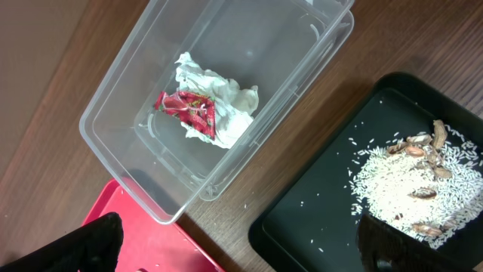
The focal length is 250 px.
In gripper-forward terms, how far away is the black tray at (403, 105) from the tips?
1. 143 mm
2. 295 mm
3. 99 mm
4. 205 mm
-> 4. 205 mm
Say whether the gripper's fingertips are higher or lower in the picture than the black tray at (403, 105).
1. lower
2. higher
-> 1. lower
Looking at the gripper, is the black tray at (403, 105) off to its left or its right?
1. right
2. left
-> 1. right
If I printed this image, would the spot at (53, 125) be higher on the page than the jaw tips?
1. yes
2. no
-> 1. yes
